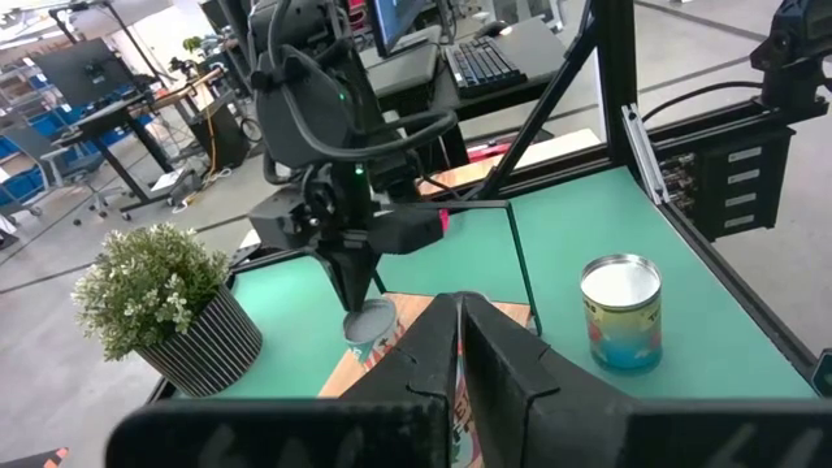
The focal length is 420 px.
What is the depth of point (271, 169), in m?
0.347
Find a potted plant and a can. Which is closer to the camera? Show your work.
Potted plant: at (163, 312), depth ≈ 48.1 cm
Can: at (619, 278), depth ≈ 37.5 cm
Depths: 37.5 < 48.1
Answer: can
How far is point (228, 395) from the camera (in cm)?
56.2
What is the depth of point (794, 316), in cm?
127.5
